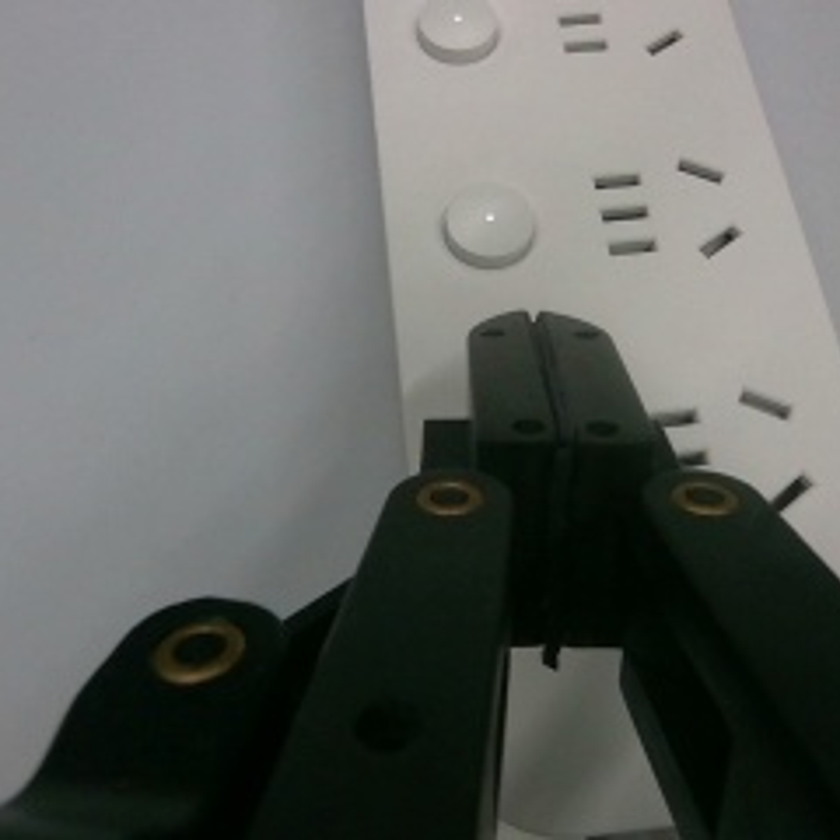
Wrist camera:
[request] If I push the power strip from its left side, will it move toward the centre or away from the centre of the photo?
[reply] away from the centre
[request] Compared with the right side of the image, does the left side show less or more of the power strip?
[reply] less
